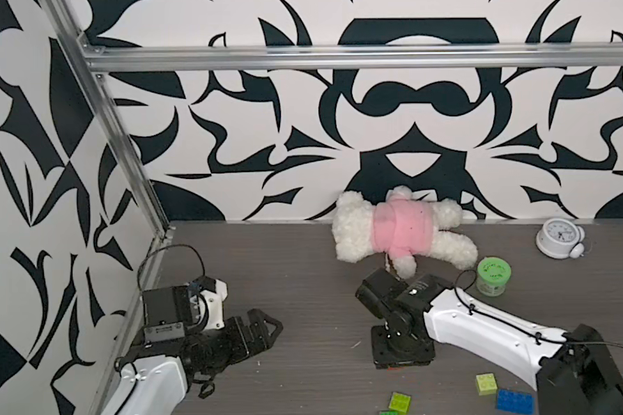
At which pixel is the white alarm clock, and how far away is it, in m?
(559, 237), 1.163 m
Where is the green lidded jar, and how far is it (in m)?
(495, 273), 1.077 m
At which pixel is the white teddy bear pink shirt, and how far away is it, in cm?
(402, 227), 109.9 cm
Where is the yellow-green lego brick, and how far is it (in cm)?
(486, 383), 95.6 cm
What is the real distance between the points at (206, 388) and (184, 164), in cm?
58.8
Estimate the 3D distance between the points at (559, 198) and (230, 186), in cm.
75.7
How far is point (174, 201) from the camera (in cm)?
121.5
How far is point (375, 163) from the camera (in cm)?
115.5
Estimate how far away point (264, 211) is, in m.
1.252
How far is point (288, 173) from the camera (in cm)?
116.7
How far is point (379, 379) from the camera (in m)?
0.978
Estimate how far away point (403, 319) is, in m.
0.701
